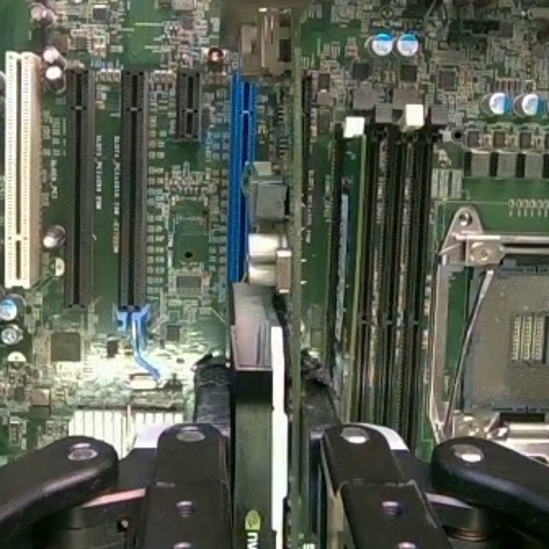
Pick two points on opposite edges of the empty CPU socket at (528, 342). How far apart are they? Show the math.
True size ≈ 7.5 cm
Edges: (527, 417), (530, 230)
Size in pixels = √((530 - 527)² + (417 - 230)²) = 187 px
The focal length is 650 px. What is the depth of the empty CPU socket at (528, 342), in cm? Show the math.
Depth = focal length × true size / size in pixels = 650 × 7.5 / 187 = 26.1 cm
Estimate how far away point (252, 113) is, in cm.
23.8
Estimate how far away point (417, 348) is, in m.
0.252
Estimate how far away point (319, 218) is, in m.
0.248
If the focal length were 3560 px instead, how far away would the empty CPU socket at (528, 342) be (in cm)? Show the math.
Depth = focal length × true size / size in pixels = 3560 × 7.5 / 187 = 142.8 cm
